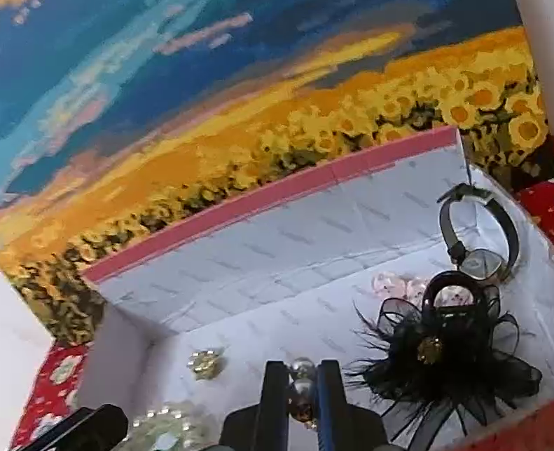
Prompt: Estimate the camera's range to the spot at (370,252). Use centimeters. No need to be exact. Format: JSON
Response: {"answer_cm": 28}

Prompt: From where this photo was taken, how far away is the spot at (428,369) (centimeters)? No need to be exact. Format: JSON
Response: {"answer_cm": 17}

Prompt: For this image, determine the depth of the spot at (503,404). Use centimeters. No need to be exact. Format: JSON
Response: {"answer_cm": 16}

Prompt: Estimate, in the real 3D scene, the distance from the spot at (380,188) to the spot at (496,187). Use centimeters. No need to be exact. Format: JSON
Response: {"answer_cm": 7}

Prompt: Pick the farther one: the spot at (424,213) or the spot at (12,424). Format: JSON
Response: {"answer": "spot at (12,424)"}

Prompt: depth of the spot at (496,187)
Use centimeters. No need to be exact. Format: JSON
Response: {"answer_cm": 21}

